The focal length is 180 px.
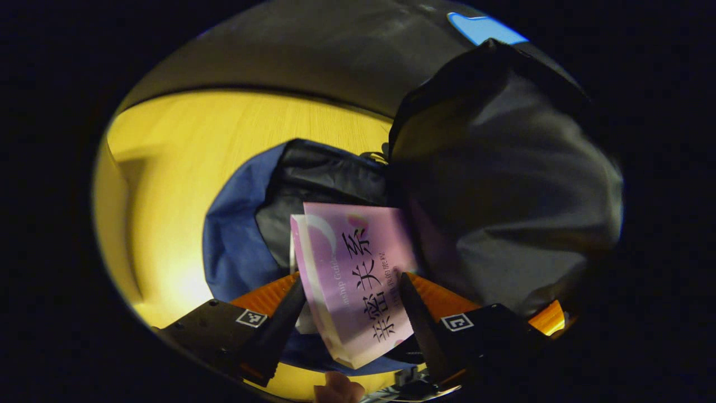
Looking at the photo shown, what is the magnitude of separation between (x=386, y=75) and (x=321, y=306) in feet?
1.25

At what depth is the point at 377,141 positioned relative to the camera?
0.36 m

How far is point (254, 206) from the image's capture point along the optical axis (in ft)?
0.55

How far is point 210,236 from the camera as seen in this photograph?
12.8 cm

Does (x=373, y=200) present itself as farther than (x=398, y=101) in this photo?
No

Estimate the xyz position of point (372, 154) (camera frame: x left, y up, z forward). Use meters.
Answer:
(-0.026, 0.104, 0.315)

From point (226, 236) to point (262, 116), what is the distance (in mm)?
226

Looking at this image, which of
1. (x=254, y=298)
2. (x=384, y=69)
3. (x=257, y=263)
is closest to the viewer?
(x=254, y=298)

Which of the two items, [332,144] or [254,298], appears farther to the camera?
[332,144]

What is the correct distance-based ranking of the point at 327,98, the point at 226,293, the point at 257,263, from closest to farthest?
the point at 226,293
the point at 257,263
the point at 327,98

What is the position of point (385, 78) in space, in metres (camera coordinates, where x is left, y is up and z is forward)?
(-0.051, 0.267, 0.254)

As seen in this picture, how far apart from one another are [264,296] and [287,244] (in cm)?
10.3

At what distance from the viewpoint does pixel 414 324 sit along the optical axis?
8.6cm

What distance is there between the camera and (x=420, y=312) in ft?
0.27

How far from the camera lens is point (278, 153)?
161 mm

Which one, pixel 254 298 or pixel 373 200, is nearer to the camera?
pixel 254 298

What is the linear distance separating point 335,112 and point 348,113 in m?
0.03

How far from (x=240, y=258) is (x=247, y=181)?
0.09m

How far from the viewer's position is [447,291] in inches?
3.84

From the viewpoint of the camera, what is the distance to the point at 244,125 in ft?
0.70

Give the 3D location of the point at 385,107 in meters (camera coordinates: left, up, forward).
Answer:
(-0.063, 0.254, 0.354)

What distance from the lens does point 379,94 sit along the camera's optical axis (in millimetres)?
306

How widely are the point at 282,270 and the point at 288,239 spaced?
4.1 cm
